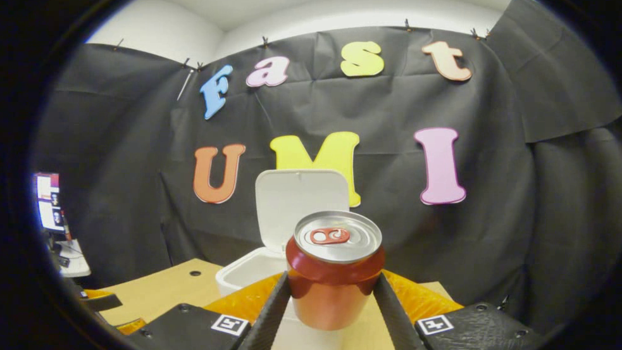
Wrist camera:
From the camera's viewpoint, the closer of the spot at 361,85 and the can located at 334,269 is the can located at 334,269.
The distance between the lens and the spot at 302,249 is 0.10 metres.
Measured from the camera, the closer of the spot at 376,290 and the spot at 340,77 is the spot at 376,290.
